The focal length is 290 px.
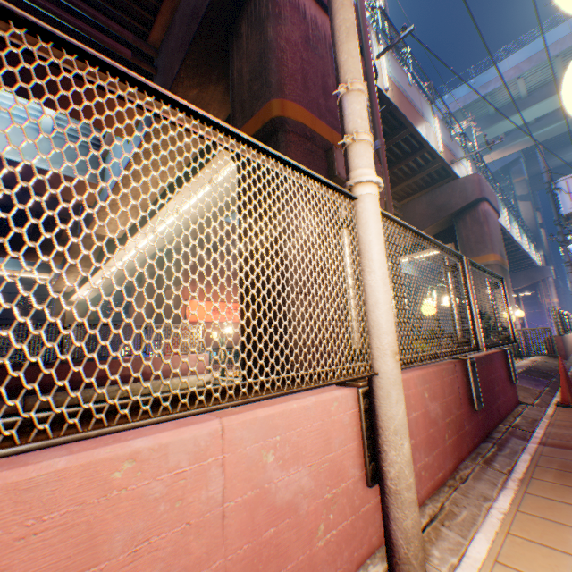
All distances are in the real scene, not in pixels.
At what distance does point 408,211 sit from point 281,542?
17.8 meters

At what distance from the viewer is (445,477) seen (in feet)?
8.46

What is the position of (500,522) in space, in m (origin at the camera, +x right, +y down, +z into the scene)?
(1.52, 1.67, 2.02)

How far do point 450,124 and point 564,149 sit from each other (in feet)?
130

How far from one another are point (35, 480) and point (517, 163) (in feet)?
176

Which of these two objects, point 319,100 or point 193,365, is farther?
point 193,365

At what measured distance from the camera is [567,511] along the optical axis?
82.5 inches

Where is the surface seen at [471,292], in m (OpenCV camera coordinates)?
(2.32, 0.08, 3.58)

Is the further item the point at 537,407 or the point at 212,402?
the point at 537,407

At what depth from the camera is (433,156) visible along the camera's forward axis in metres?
13.7

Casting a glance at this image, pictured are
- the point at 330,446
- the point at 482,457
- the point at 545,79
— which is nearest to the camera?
the point at 330,446

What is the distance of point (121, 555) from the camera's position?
2.98ft

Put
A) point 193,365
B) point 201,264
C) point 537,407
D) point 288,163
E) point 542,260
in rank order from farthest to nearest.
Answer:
1. point 542,260
2. point 201,264
3. point 193,365
4. point 537,407
5. point 288,163

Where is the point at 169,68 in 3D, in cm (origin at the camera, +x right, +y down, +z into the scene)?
(-273, -509, 669)

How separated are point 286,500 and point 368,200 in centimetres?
179

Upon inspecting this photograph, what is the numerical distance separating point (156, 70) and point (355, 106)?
774 cm

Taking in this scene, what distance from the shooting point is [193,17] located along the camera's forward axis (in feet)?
19.2

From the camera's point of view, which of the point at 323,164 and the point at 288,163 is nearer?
the point at 288,163

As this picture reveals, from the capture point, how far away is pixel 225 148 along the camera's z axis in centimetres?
130

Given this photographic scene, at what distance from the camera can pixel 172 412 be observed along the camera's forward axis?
3.05ft

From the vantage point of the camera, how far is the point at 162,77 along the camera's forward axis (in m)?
7.04

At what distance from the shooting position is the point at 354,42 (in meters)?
2.21

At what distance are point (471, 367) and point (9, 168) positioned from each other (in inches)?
163
